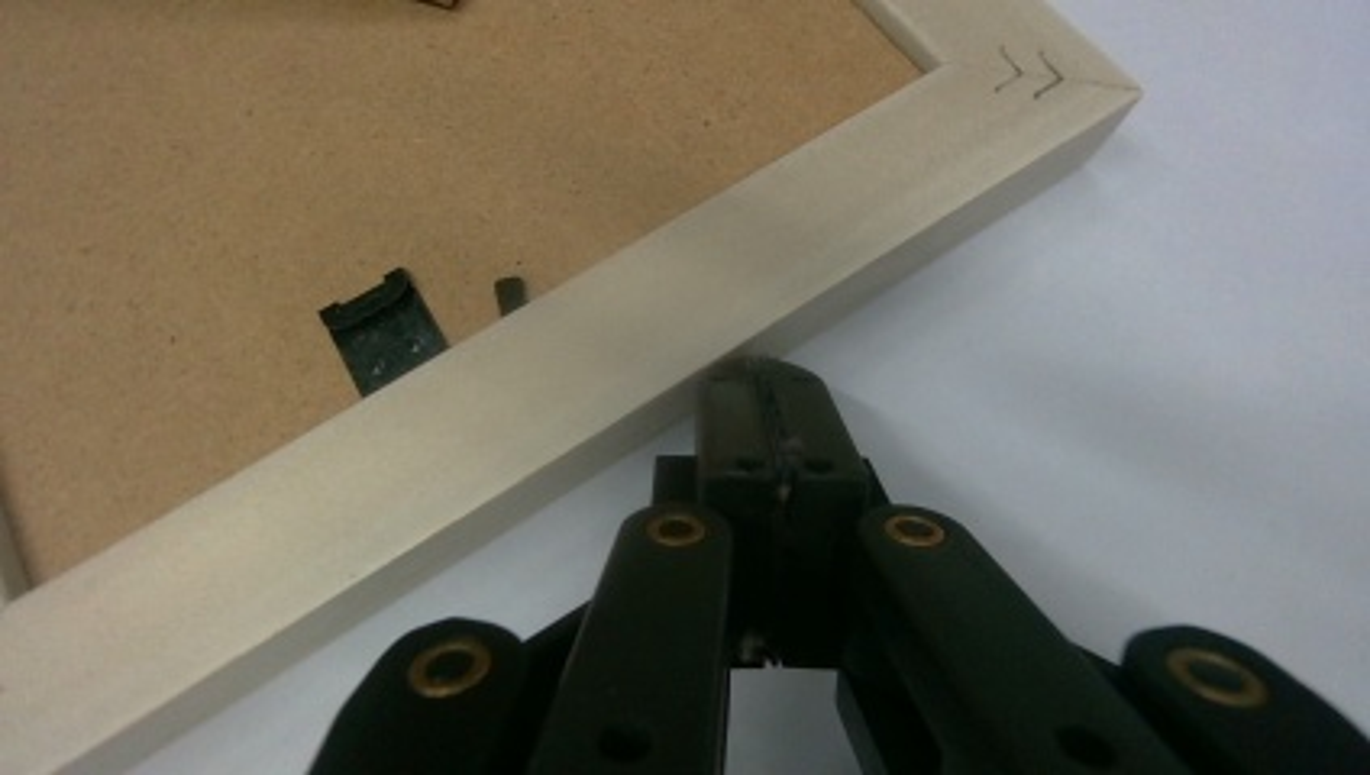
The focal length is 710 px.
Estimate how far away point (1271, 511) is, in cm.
11.0
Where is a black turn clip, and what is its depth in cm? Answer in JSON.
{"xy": [379, 330], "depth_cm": 11.8}
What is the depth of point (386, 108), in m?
0.15
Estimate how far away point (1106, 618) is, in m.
0.11
